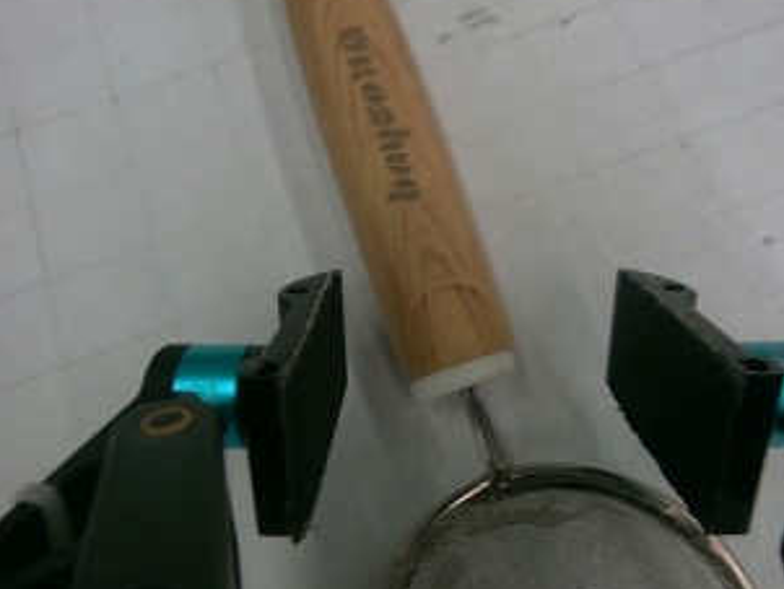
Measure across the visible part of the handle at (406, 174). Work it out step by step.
True span ≈ 2.1 cm
Endpoints: (345, 195), (450, 159)
Span in pixels = √((450 − 345)² + (195 − 159)²) = 111 px
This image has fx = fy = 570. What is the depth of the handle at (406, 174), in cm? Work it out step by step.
Depth = focal length × true span ÷ span in pixels = 570 × 2.1 ÷ 111 = 10.8 cm
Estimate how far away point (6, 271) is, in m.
0.12
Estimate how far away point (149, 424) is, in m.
0.06
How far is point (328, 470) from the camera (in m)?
0.11
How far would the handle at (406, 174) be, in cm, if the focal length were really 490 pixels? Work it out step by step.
Depth = focal length × true span ÷ span in pixels = 490 × 2.1 ÷ 111 = 9.3 cm
